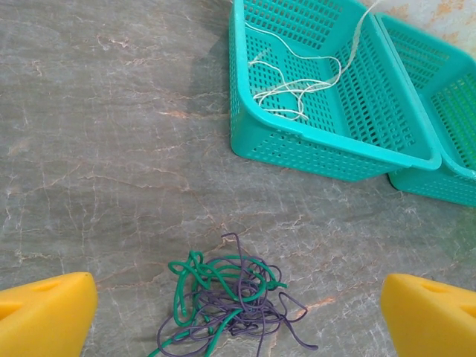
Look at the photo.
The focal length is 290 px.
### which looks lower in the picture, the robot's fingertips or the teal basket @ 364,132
the robot's fingertips

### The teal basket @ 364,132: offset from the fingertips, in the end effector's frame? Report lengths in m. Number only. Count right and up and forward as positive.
(0.187, -0.053, 0.353)

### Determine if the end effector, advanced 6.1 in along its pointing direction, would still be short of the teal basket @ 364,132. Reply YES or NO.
YES

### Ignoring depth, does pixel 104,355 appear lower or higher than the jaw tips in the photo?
lower

